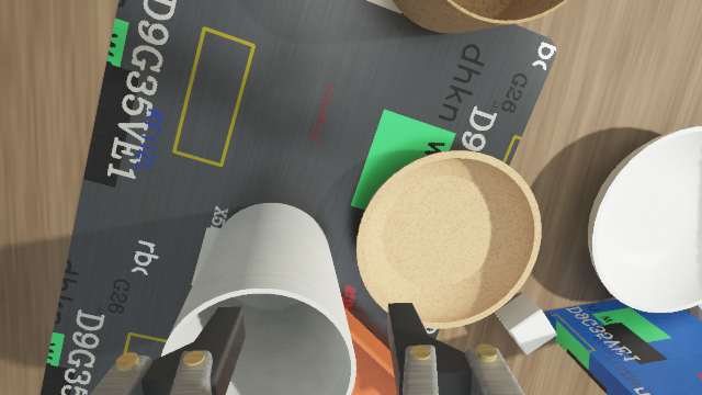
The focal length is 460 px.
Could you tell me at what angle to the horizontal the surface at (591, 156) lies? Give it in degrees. 0 deg.
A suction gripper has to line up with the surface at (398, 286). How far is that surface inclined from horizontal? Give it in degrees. 39 deg.
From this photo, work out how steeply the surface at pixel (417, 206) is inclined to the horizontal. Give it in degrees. 0 deg.
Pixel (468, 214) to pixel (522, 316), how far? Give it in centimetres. 8.3 centimetres.
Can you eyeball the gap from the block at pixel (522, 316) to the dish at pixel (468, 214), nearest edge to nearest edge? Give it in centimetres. 2.0 centimetres.
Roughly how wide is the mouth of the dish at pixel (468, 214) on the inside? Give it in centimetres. 11.4 centimetres.
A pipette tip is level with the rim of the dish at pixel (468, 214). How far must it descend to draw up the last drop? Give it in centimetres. 2.1 centimetres.
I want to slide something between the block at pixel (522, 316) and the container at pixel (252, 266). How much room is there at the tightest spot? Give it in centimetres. 13.1 centimetres.
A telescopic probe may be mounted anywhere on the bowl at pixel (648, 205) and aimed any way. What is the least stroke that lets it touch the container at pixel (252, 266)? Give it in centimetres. 17.0 centimetres.
